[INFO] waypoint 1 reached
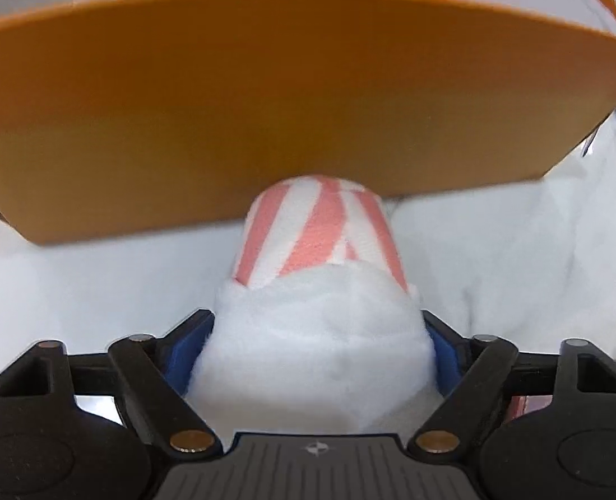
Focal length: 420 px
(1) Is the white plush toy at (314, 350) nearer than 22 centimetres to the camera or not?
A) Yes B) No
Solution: A
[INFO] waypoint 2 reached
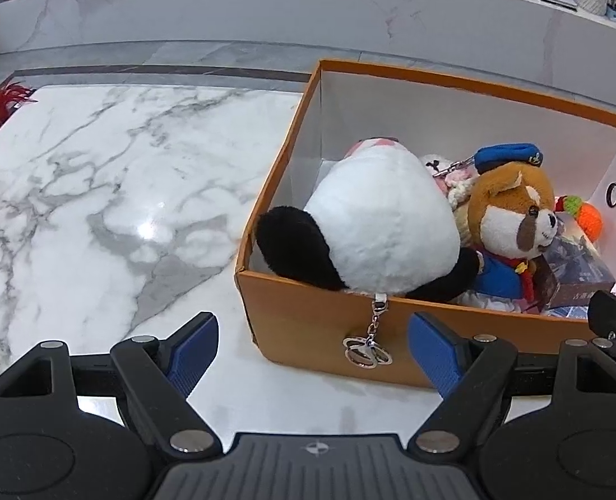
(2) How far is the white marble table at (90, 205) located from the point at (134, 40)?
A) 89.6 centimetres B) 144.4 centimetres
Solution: B
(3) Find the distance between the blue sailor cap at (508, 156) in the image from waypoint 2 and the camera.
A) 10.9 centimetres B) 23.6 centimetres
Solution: B
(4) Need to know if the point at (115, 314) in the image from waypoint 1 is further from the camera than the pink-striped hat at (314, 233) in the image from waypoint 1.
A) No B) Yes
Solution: B
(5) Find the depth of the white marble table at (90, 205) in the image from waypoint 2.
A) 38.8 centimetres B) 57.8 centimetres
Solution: A
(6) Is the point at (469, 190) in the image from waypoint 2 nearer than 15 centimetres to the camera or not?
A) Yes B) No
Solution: B
